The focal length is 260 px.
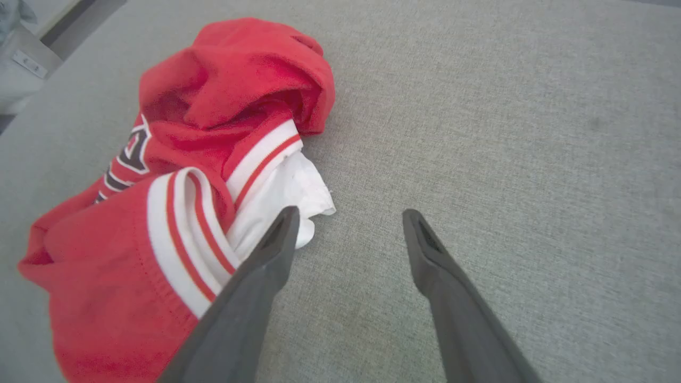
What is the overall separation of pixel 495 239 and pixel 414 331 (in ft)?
0.22

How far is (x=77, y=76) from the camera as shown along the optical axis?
0.33 metres

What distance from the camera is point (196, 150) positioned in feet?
0.46

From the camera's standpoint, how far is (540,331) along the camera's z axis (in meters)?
0.12

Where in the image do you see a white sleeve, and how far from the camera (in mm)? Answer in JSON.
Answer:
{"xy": [290, 183], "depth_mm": 152}

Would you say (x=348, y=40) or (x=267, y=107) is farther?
(x=348, y=40)

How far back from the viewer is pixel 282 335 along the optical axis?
0.497 feet

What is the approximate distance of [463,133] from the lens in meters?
0.18

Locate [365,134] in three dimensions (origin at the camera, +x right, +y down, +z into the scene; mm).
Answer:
(18, -40, 190)

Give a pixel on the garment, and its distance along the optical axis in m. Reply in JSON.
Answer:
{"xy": [213, 106], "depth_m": 0.132}

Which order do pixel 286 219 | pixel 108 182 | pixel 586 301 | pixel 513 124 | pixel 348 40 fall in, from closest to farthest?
pixel 286 219
pixel 586 301
pixel 108 182
pixel 513 124
pixel 348 40

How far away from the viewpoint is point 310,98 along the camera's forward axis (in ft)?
0.52

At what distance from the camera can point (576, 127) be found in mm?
164

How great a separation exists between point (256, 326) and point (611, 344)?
0.16m

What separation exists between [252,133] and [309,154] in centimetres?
5.5

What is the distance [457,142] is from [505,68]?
3.12 inches

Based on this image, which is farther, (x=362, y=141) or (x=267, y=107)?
(x=362, y=141)

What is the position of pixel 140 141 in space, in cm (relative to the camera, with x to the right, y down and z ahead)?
(-10.7, -2.6, 13.7)

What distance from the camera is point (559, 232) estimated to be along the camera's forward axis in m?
0.14
